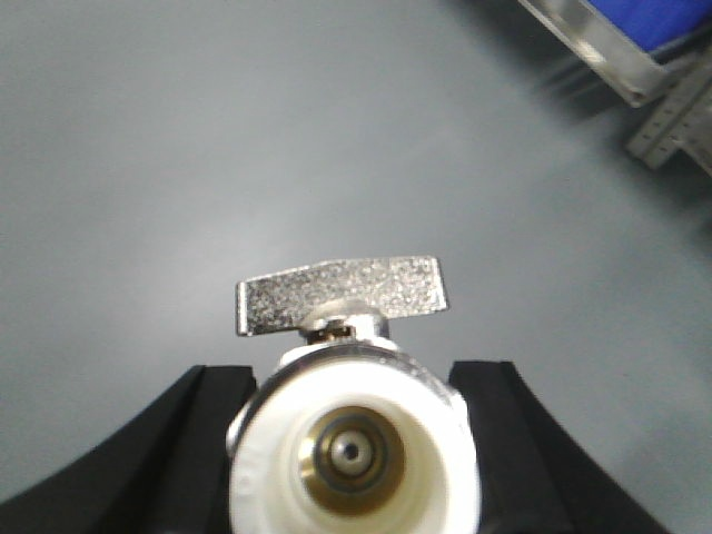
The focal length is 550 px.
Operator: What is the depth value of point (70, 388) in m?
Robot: Roughly 1.109m from the viewpoint.
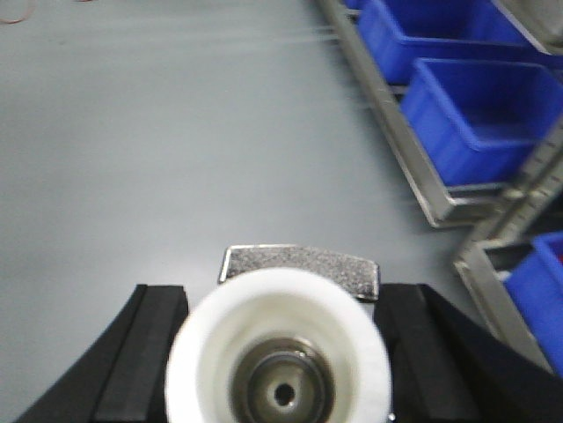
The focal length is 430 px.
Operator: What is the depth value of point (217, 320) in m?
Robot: Roughly 0.105m from the viewpoint.
